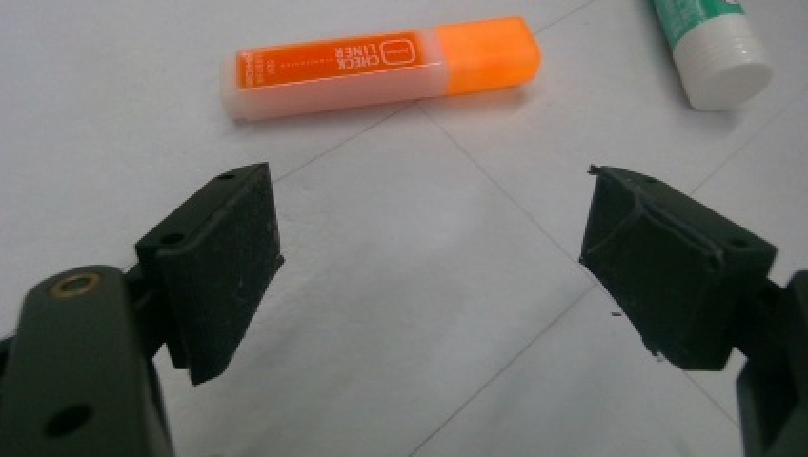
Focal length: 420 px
camera-to-highlighter at column 450, row 59 distance: 15 cm
the highlighter at column 450, row 59 major axis length: 11 cm
